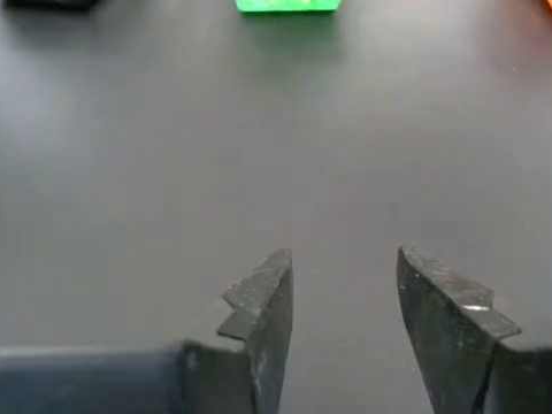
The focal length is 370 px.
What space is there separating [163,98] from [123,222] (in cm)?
10.7

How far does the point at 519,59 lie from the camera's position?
28.7 centimetres

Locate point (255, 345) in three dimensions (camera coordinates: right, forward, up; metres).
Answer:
(-0.003, 0.065, -0.024)

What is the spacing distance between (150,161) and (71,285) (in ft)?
0.28

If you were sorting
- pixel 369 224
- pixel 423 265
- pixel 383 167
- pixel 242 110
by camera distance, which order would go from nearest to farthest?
pixel 423 265
pixel 369 224
pixel 383 167
pixel 242 110

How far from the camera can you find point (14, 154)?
0.25m

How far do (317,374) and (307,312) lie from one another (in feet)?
0.09

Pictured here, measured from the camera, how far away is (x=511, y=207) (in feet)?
0.67

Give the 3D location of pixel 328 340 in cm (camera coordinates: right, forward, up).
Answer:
(2.4, 16.8, -6.1)

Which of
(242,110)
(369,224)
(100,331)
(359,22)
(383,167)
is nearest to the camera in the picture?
(100,331)

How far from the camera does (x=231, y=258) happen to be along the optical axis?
0.640 ft

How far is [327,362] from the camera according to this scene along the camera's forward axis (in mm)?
162

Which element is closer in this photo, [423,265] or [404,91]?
[423,265]

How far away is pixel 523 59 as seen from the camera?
11.27 inches

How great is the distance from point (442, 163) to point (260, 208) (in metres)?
0.12

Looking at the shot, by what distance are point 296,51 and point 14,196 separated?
220 millimetres

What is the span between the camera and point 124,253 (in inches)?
7.88

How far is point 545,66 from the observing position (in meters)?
0.28

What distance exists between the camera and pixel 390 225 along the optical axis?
20.1cm

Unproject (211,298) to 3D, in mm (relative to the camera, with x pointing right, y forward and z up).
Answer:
(-31, 183, -44)

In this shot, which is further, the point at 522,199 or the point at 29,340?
the point at 522,199

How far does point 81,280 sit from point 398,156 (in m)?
0.19

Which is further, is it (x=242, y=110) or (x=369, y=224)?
(x=242, y=110)
